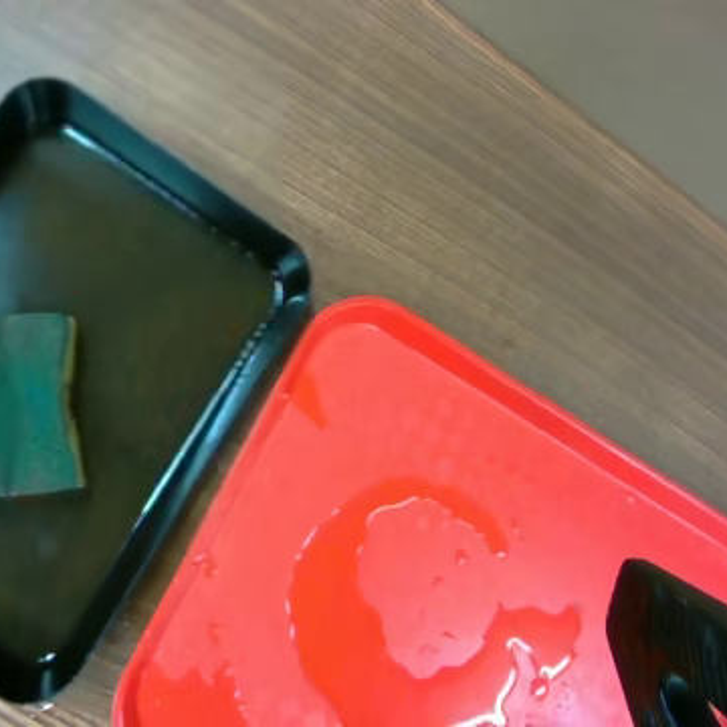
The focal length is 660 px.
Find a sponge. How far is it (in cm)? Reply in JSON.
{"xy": [21, 404], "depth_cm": 32.8}
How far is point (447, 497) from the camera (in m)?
0.414
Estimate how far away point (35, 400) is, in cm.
33.0
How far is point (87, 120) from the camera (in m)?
0.366
